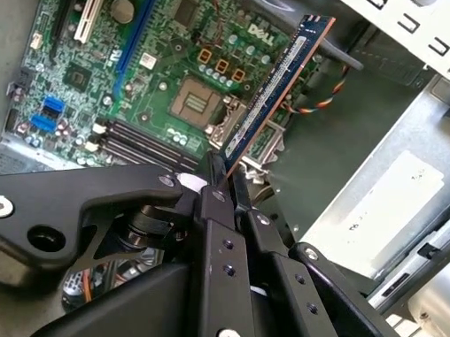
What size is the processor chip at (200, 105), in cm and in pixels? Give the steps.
Real span ≈ 4.0 cm
Opposite edges: (177, 94), (214, 112)
Span in pixels = sqrt((214 - 177)^2 + (112 - 94)^2) = 41 px
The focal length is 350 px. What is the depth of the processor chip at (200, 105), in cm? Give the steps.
Distance from the camera = focal length * real span / span in pixels = 350 * 4.0 / 41 = 34.1 cm
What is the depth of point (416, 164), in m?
0.228
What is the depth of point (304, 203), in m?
0.270
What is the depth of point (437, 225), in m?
0.250
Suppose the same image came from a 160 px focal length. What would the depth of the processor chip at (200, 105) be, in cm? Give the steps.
Distance from the camera = focal length * real span / span in pixels = 160 * 4.0 / 41 = 15.6 cm
